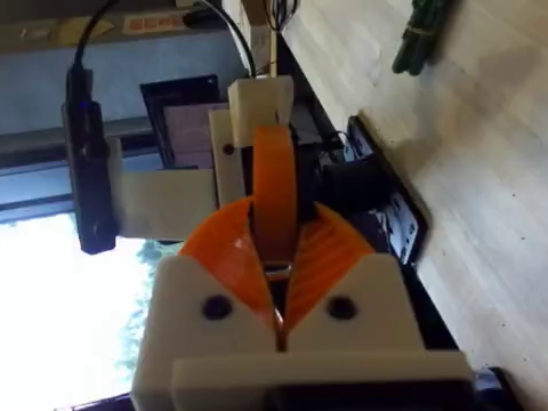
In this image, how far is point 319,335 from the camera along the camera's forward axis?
0.395ft

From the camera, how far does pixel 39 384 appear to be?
263.4cm

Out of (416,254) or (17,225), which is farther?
(17,225)

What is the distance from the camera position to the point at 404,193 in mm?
439

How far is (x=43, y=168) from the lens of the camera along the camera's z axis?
3.054 metres

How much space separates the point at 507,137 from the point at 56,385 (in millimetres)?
3045

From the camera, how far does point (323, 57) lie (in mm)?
635

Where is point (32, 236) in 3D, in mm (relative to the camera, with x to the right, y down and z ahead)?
(-1818, 236, 3132)

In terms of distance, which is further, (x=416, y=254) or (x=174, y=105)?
(x=174, y=105)

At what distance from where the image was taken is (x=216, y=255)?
0.528 feet

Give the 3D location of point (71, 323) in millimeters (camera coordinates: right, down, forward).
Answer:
(-1376, 803, 2835)

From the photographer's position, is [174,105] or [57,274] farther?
[57,274]

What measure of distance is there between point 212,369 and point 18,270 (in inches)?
135.42

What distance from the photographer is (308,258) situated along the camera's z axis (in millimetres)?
158

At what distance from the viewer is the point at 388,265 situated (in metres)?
0.145

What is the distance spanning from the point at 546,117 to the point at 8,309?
3.350 metres

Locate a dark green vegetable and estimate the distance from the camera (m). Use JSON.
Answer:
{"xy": [420, 33], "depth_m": 0.336}

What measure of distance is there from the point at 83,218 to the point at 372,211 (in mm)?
330
